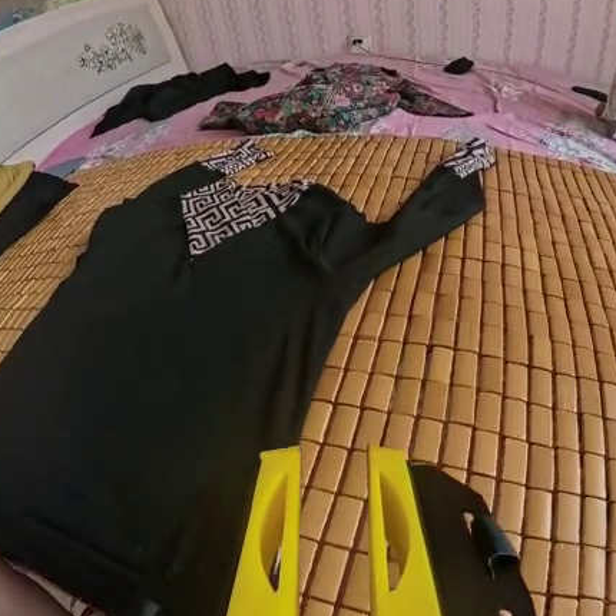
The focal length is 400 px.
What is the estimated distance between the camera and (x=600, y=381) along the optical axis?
1.066 ft

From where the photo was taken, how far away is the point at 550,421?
0.988 ft

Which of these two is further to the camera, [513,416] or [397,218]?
[397,218]

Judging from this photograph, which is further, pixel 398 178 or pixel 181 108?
pixel 181 108

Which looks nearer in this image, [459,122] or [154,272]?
[154,272]

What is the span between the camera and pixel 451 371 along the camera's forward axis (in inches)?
14.02

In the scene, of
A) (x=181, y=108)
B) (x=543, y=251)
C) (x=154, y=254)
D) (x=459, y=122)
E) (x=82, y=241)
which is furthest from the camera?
(x=181, y=108)

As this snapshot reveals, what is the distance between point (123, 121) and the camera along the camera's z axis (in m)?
1.39

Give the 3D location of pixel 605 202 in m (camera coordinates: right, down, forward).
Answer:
(0.487, -0.219, 0.581)

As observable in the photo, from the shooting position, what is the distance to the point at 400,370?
36.9cm

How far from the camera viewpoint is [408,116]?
900 millimetres

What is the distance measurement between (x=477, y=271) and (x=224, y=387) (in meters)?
0.32

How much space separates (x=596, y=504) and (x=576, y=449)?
0.05 metres

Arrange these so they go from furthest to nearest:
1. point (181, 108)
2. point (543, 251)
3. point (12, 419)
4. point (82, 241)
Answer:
point (181, 108) → point (82, 241) → point (543, 251) → point (12, 419)

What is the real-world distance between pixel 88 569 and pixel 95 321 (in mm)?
313

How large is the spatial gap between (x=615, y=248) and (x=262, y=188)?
55.4 cm

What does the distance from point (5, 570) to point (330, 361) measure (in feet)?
1.77

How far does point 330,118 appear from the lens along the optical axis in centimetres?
87.6

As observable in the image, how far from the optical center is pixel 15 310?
591mm

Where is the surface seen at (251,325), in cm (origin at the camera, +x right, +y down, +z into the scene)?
(-6.0, 1.8, 43.4)

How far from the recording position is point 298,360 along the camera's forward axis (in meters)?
0.39

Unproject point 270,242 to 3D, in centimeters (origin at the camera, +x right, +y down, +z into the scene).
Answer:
(-5.1, -8.8, 55.1)

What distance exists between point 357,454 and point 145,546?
0.633ft
